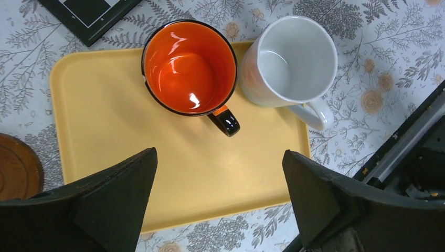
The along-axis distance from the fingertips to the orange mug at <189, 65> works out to 16.0 cm.
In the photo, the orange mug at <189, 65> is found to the left of the gripper.
